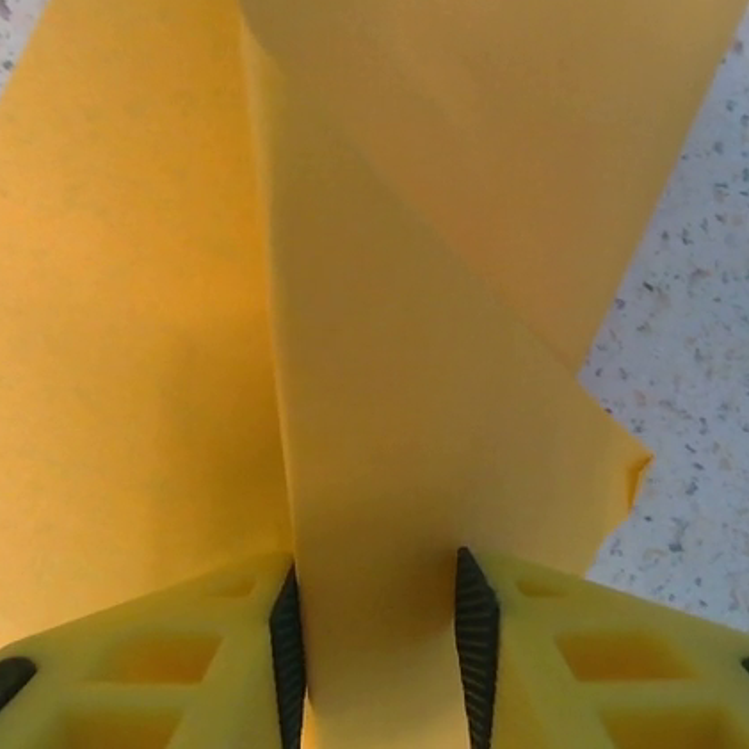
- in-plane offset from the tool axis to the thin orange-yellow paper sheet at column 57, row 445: left: 1.8 in, then up: 0.5 in
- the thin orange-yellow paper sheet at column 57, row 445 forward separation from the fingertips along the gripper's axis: 0.5 in
